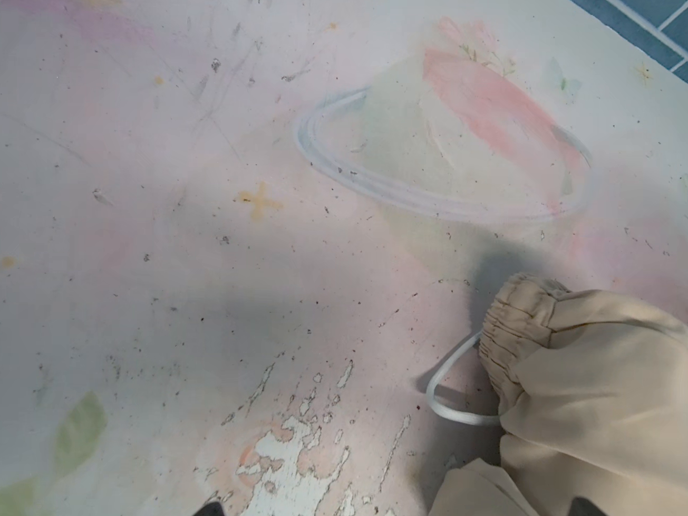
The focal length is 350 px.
**For the loose drawstring at pixel [460, 416], what's the left/right correction for the gripper? Roughly is fine.**
4 centimeters right or so.

**If we only count the gripper's forward direction, how far is the loose drawstring at pixel [460, 416] from the fingertips? Roughly is fine.**
Roughly 11 centimeters.

